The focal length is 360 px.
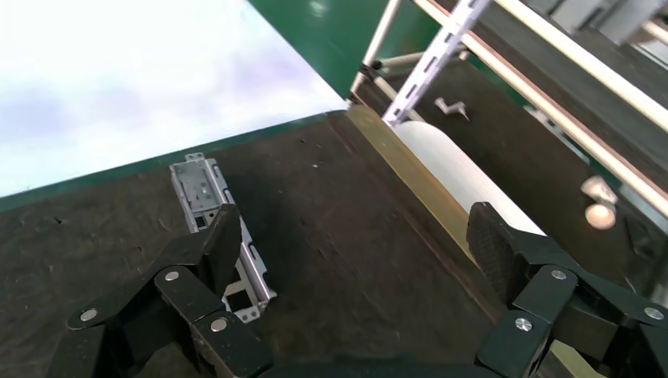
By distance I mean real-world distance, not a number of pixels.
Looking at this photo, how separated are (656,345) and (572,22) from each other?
121.9 centimetres

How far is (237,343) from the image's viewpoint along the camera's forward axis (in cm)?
7.8

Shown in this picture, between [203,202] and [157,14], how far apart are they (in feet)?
1.426

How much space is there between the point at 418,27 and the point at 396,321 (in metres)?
1.553

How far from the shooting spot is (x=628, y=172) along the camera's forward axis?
2.298ft

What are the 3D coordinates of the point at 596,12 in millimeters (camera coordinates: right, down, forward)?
(740, -497, 1014)

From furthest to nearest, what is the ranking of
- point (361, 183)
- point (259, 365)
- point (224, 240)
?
point (361, 183) → point (224, 240) → point (259, 365)

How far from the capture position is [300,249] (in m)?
0.292

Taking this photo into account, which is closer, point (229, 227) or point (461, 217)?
point (229, 227)

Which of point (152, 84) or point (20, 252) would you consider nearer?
point (20, 252)

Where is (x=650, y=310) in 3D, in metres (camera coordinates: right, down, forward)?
(0.082, 0.032, 0.091)

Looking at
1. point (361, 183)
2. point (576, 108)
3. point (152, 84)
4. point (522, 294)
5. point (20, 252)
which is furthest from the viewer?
point (576, 108)

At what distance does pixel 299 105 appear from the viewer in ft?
1.924

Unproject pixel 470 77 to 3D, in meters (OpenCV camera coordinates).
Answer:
(0.539, -0.438, 1.418)

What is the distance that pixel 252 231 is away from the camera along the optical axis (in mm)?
288

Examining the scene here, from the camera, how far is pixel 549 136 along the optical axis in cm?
137.3

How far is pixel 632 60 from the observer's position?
1.027 metres

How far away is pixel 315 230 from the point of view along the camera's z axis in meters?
0.307

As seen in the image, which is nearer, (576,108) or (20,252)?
(20,252)

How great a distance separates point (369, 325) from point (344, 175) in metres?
0.147

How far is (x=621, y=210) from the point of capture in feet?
3.942

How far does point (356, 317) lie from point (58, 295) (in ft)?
0.645

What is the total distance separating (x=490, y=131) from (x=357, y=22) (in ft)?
2.979
